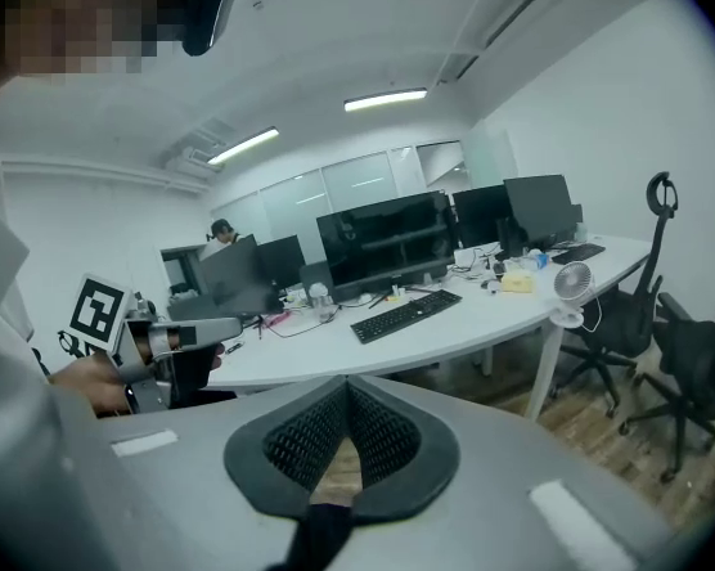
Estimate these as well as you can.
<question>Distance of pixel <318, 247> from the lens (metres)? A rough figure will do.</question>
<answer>3.2 m.</answer>
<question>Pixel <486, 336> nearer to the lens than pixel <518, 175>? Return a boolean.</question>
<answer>True</answer>
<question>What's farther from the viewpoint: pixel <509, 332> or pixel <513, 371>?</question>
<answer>Pixel <513, 371>.</answer>
